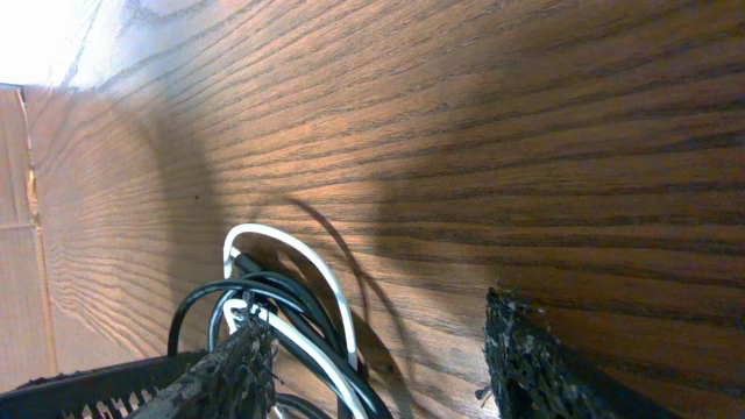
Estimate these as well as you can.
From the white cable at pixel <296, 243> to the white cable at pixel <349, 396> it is 5.8 cm.
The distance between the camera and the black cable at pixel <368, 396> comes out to 11.8 cm.
